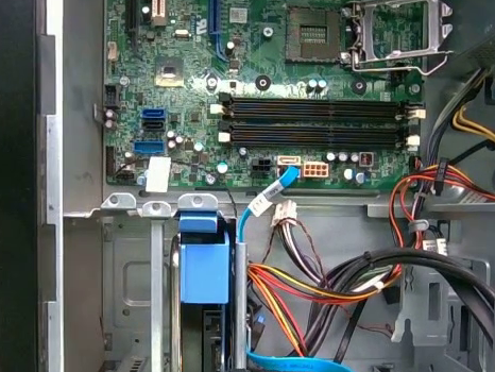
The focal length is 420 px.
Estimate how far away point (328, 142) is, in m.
0.32
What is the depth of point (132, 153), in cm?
31.5
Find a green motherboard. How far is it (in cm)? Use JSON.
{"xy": [229, 82], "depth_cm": 31.9}
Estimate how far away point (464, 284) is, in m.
0.24
